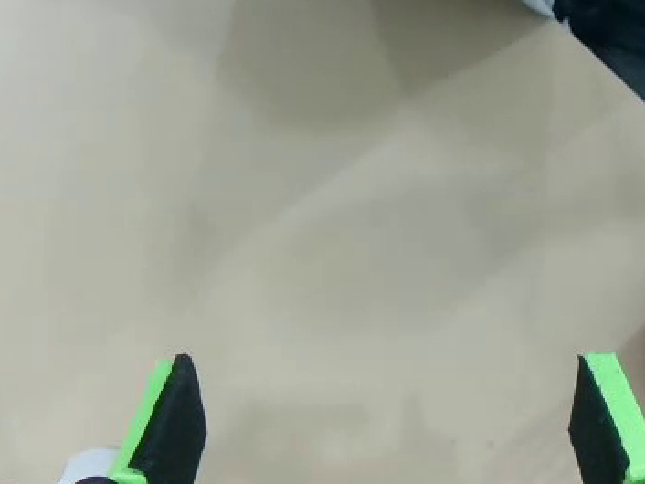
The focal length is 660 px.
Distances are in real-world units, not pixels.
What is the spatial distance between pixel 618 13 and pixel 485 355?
1.143 ft

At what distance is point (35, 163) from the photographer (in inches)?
18.18

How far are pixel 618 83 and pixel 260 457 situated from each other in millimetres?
409

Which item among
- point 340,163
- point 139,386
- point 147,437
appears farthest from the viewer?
point 340,163

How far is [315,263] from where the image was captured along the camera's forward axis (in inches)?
17.82

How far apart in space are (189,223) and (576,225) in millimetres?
282

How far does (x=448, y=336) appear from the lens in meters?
0.443

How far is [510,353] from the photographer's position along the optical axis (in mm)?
442

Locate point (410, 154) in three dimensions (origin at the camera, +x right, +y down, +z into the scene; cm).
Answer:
(6.4, -6.4, 47.9)

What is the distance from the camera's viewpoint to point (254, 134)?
0.478 metres

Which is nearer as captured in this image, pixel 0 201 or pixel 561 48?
pixel 0 201

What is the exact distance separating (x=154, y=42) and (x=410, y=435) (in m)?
0.347

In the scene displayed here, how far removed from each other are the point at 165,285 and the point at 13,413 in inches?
5.53

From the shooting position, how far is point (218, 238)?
0.454 m

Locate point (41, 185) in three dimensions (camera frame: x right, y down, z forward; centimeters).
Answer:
(-20.7, -3.8, 45.7)

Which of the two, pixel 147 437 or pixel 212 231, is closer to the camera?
pixel 147 437

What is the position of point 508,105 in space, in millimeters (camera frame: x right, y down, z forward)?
(145, -107, 497)

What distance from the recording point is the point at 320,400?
42.7cm

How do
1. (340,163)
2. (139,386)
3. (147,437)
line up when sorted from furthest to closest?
(340,163), (139,386), (147,437)

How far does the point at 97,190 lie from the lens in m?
0.458

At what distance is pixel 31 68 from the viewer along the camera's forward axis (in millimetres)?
483

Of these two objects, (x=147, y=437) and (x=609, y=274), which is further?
(x=609, y=274)

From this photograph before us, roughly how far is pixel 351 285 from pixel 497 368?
0.377 ft
